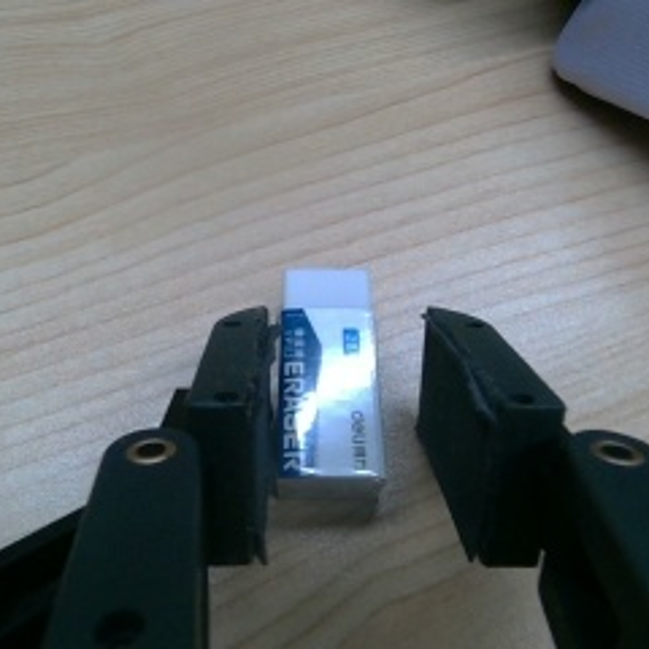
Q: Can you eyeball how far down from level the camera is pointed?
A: about 58°
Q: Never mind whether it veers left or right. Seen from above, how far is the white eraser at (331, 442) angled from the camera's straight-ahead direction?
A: about 5°
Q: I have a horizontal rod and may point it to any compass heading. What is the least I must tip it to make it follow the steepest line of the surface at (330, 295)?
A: about 4°
